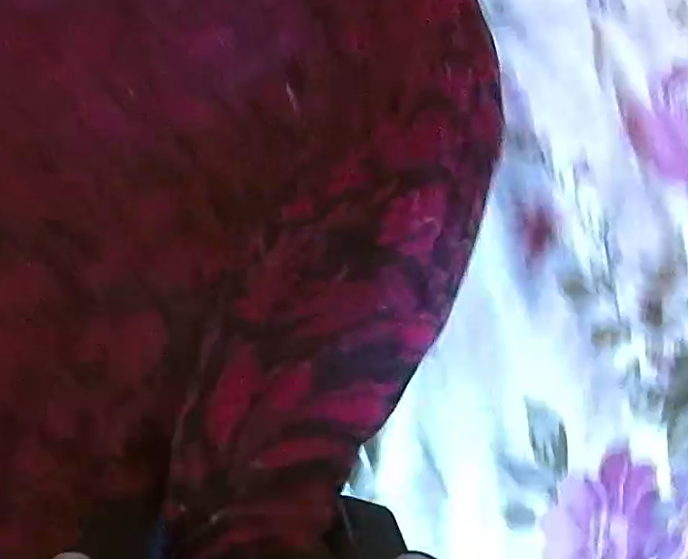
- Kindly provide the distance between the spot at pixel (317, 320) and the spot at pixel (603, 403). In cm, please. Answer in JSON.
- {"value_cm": 8.1}
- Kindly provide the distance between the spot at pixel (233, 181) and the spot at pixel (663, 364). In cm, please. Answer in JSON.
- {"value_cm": 12.9}
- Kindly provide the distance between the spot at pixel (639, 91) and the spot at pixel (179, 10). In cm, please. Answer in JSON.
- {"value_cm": 16.7}
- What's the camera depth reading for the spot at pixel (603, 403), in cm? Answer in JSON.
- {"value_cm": 13.8}
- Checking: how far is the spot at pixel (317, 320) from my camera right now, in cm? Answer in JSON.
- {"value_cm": 11.0}
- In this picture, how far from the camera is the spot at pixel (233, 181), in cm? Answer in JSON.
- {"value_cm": 16.5}
